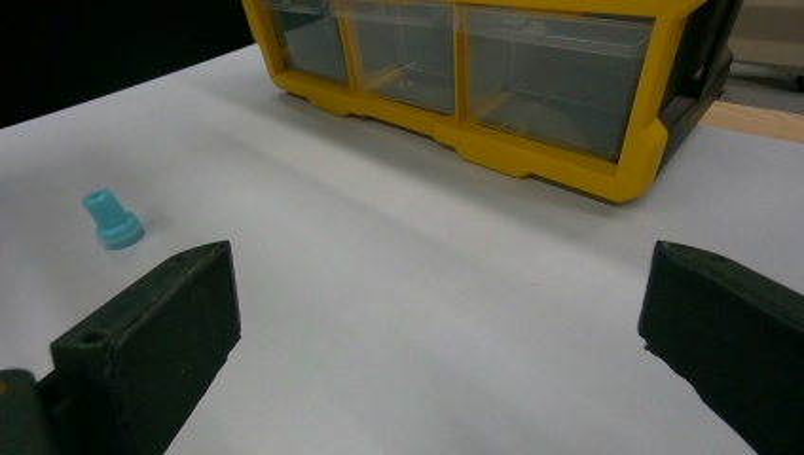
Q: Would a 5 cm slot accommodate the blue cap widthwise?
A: Yes
